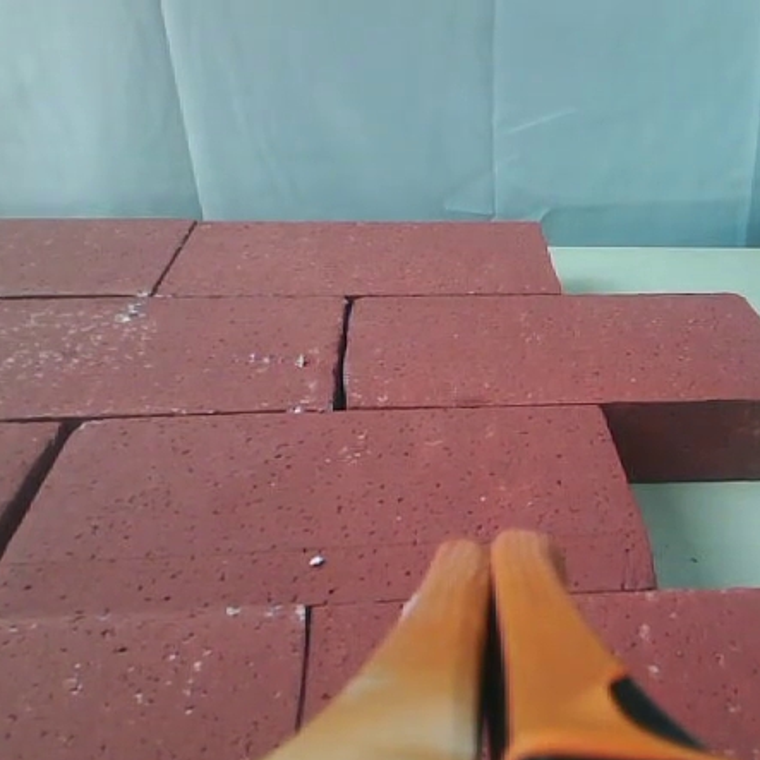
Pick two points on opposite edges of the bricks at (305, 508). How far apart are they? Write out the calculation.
Physical size: about 23.5 cm
Edges: (24, 520), (631, 496)
Apparent size = sqrt((631 - 24)^2 + (520 - 496)^2) = 607 px
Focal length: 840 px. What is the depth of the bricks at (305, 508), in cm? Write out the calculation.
Depth = focal length * physical size / apparent size = 840 * 23.5 / 607 = 32.5 cm
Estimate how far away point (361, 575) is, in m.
0.31
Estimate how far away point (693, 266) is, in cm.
66.8
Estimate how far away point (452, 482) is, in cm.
35.0
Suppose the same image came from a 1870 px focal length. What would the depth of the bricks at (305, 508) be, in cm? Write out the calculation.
Depth = focal length * physical size / apparent size = 1870 * 23.5 / 607 = 72.4 cm
